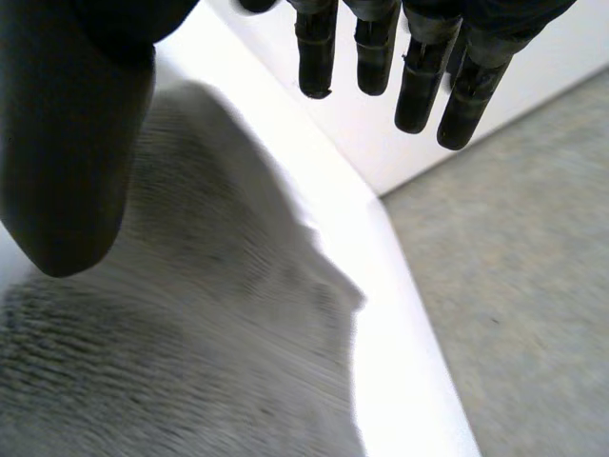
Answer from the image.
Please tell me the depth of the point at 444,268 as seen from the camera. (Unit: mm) 702 mm
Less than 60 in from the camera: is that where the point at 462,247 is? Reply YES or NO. YES
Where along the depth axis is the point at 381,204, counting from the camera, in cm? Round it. 84 cm
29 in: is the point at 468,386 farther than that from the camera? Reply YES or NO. NO
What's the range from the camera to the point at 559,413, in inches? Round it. 20 in
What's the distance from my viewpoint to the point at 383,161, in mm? 792 mm
